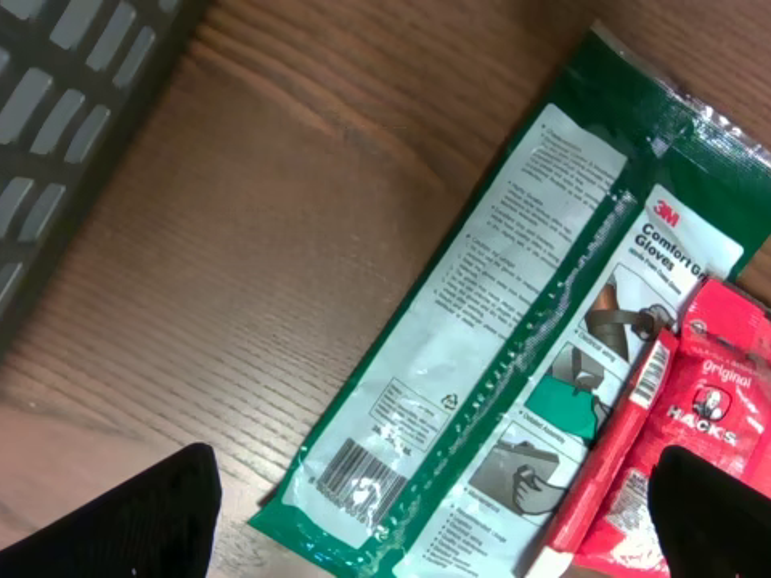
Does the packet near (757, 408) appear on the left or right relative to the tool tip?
right
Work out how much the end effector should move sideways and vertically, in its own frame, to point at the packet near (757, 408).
right: 0.158 metres and down: 0.089 metres
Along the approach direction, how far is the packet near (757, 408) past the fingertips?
0.129 metres
